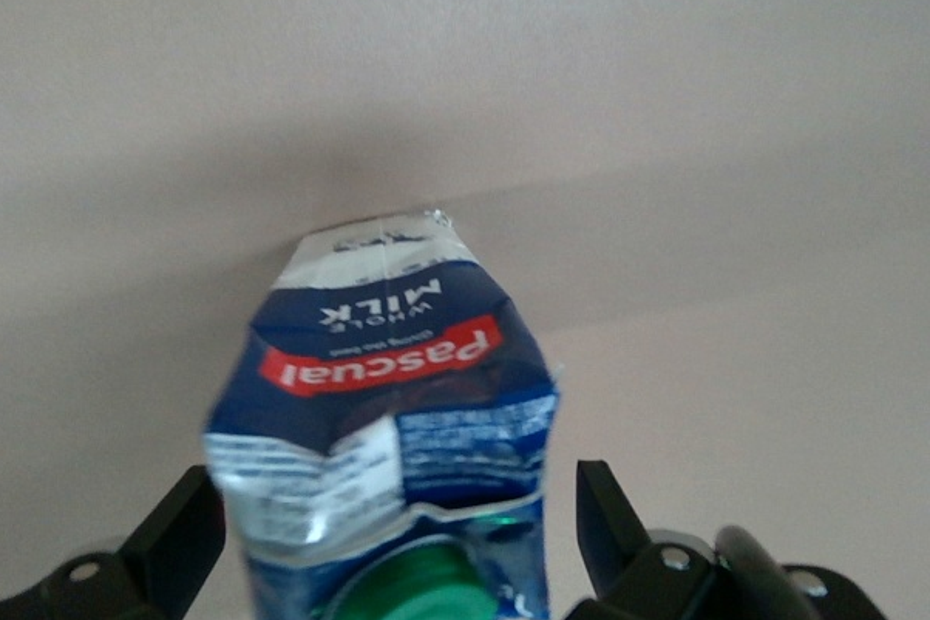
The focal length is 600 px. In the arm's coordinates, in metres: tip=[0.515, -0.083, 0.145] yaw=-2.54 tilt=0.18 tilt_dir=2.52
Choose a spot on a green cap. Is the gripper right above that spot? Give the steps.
Green cap: pixel (427, 583)
Going straight down, the gripper lands at: (396, 295)
Offset right in the image ≈ 0.006 m
Offset up in the image ≈ 0.010 m (measured in the arm's xy plane; from this camera angle, the point appears below the landing spot)
Image right, in the arm's axes = (cos(yaw), sin(yaw)) = (cos(-2.54), sin(-2.54)) = (-0.824, -0.566)
Image up, in the arm's axes = (-sin(yaw), cos(yaw)) = (0.566, -0.824)
Move = offset right × image right + offset up × image up = 0.006 × (-0.824, -0.566) + 0.010 × (0.566, -0.824) = (0.001, -0.012) m
Target = tip + move = (0.515, -0.083) + (0.001, -0.012) = (0.516, -0.095) m
Distance to move = √(0.001² + (-0.012)²) = 0.012 m
Lined up (within 0.02 m)? 0.012 < 0.02, so yes
